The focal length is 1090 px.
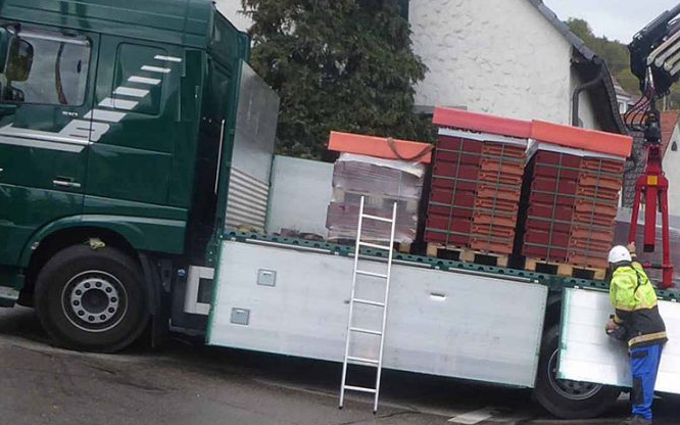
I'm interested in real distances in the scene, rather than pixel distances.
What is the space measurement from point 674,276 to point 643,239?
0.47m

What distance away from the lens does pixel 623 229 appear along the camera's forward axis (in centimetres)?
1106

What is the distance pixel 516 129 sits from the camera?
971 cm

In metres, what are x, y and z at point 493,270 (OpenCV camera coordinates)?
(1.35, 0.51, 9.48)

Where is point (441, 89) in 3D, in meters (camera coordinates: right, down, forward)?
(1.85, -2.23, 19.71)

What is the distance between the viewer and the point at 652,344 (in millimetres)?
9100

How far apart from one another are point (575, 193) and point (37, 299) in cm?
497

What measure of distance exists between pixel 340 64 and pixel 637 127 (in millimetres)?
7018

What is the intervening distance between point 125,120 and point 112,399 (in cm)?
277

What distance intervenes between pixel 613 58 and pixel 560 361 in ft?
218

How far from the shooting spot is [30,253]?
1000cm

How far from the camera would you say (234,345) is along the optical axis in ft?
31.7

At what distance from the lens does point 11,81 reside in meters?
10.0

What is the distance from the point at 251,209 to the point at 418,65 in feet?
26.0

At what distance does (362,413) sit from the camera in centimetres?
920

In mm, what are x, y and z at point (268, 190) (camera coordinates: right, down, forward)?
(-739, -225, 11257)

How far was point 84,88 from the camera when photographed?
32.7 feet

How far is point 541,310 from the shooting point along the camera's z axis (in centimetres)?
941
